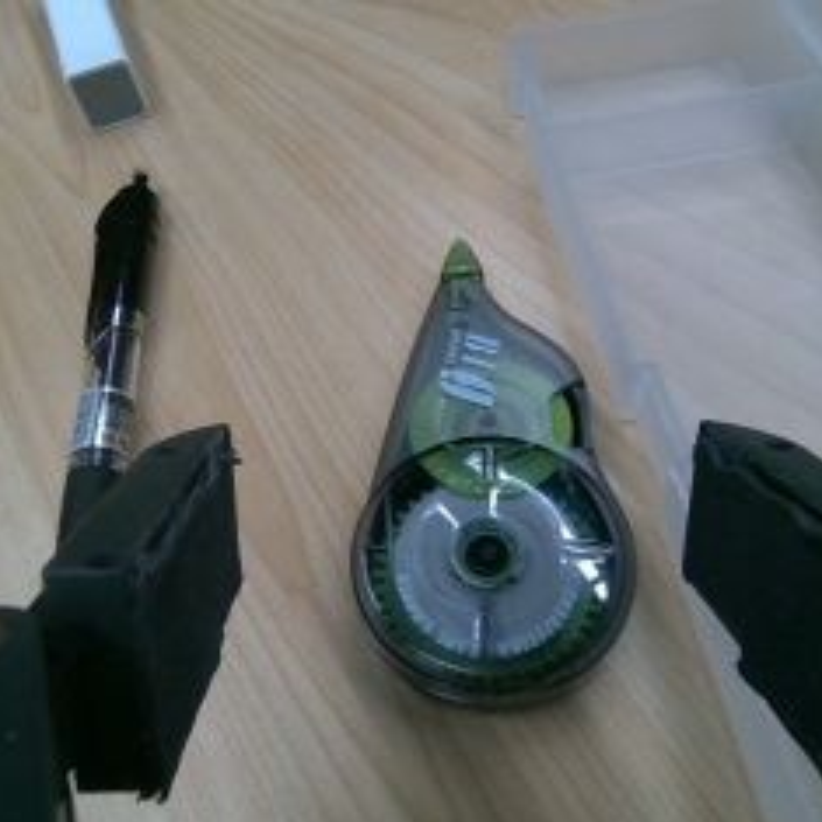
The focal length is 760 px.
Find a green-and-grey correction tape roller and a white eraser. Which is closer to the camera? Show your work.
Green-and-grey correction tape roller: at (494, 554), depth ~ 13.2 cm
White eraser: at (96, 71), depth ~ 21.6 cm
Compare the depths: 13.2 < 21.6
Answer: green-and-grey correction tape roller
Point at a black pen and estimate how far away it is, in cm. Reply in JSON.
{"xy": [127, 218], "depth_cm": 19.4}
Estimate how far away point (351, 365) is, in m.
0.174
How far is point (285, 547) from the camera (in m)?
0.152
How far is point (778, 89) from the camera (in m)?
0.189
